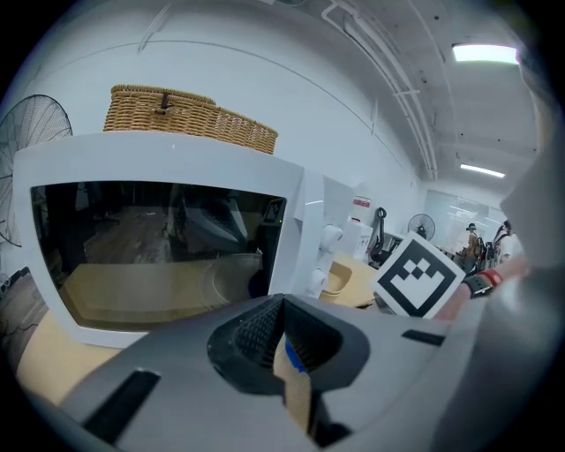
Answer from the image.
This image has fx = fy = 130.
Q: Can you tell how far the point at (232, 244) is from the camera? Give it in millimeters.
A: about 124 mm
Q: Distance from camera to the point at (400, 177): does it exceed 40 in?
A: yes
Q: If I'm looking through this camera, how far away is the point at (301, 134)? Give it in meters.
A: about 1.037 m
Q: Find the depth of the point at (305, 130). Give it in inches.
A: about 40.9 in
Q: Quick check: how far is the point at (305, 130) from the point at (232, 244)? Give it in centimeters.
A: about 130.7 cm
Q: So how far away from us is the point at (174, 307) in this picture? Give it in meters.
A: about 0.107 m
